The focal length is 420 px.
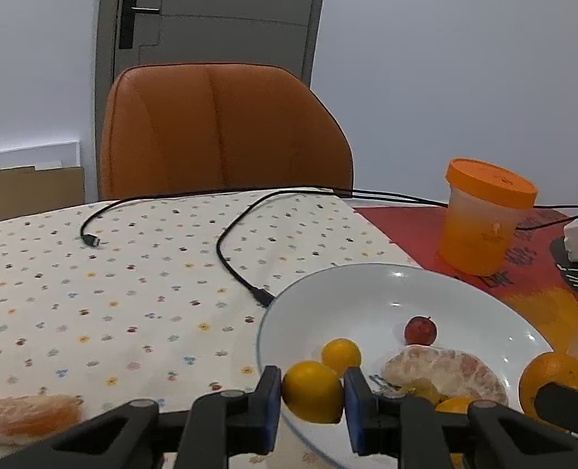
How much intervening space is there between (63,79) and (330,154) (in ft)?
3.972

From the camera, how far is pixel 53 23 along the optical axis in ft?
4.054

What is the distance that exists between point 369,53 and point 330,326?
1281 millimetres

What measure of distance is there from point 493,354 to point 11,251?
45.9 centimetres

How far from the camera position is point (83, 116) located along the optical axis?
145.4 centimetres

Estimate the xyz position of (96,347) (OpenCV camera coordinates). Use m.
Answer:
(-0.137, 0.076, 0.262)

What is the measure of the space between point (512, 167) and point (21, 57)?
1.671 m

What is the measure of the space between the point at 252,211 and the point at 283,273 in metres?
0.135

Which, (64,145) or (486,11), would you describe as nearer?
(486,11)

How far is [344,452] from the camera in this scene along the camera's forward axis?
0.633 ft

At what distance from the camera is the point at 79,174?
147.8 cm

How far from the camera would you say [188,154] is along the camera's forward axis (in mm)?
636

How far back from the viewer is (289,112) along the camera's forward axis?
0.743 metres

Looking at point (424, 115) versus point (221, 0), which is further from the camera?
point (221, 0)

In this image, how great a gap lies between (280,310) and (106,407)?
0.128m

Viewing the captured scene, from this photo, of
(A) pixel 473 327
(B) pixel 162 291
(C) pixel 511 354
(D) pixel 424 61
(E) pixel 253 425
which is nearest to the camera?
(E) pixel 253 425

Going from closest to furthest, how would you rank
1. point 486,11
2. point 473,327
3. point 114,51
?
point 473,327 < point 486,11 < point 114,51

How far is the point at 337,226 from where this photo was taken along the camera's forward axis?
485 mm

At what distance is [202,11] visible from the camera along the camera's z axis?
1445mm

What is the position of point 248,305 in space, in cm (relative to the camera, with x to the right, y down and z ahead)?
(-3.3, 5.6, 32.8)

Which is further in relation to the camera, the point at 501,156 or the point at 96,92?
the point at 96,92

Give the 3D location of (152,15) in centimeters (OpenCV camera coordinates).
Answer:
(-52.8, -85.2, 137.6)

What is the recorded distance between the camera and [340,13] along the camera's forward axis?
146.9cm
